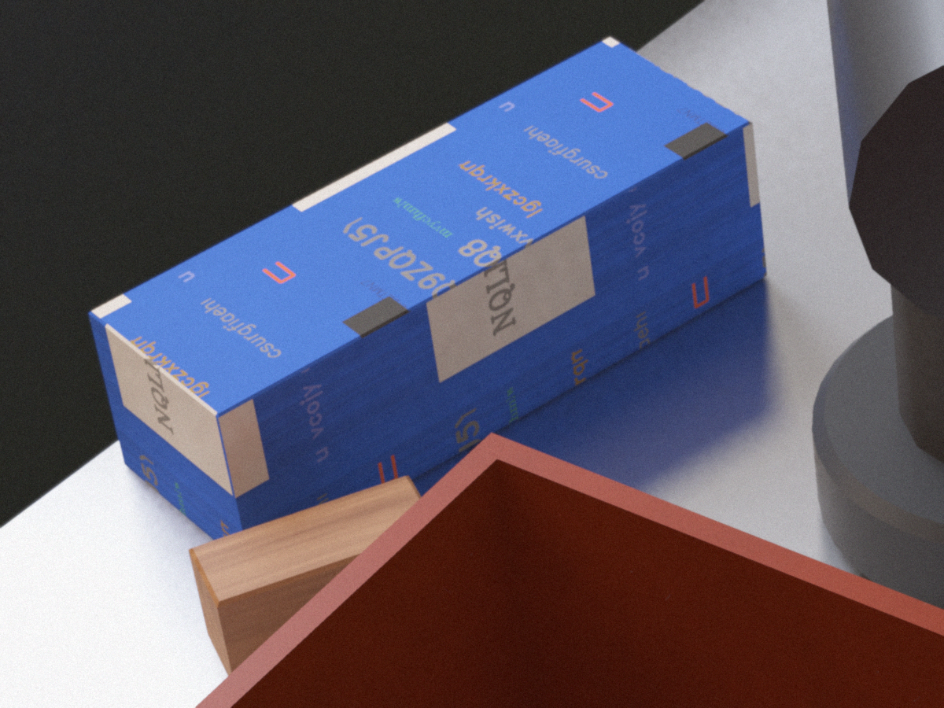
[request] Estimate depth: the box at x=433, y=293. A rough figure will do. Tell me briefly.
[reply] About 1.12 m from the camera.
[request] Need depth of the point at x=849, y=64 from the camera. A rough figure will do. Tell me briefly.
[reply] 1.00 m or so.
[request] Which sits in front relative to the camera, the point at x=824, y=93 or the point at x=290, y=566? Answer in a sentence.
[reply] Pretty sure it's the point at x=290, y=566.
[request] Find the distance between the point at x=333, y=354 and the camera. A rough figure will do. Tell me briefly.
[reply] 1.10 m, roughly.
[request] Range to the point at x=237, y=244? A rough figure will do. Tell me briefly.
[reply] About 1.15 m from the camera.
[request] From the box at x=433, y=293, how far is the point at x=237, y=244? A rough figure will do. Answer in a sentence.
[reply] I'd say 0.07 m.
